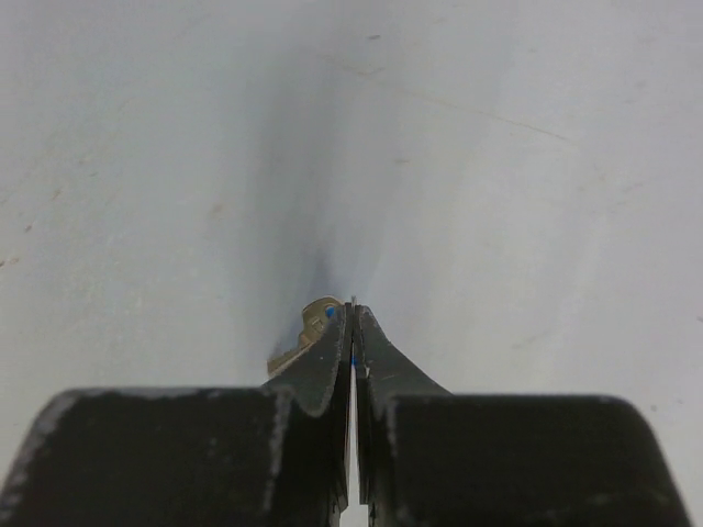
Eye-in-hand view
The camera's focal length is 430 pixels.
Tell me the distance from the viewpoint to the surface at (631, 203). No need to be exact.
Around 22 cm
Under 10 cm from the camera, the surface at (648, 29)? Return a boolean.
False
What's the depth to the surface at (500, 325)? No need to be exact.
Around 21 cm
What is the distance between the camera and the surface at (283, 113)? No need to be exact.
Around 17 cm
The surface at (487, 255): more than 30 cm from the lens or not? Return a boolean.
False
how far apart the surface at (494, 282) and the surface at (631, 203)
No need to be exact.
Around 9 cm
